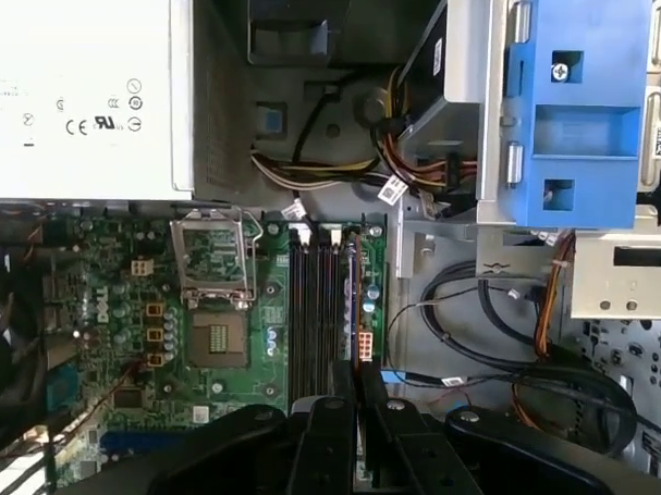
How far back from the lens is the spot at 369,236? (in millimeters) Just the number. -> 306
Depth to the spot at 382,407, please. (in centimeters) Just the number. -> 11.7
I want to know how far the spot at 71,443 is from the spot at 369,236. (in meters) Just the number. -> 0.270
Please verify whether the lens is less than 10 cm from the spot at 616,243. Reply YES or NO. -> NO
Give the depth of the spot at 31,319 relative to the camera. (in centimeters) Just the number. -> 24.7
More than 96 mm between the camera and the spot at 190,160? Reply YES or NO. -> YES
